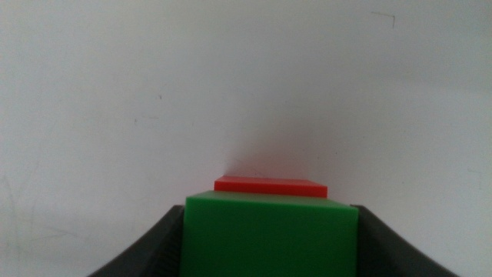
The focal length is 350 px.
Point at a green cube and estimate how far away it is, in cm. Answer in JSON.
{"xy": [257, 235], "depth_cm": 10.5}
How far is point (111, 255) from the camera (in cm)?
20.0
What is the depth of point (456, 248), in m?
0.198
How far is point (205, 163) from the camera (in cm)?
19.8
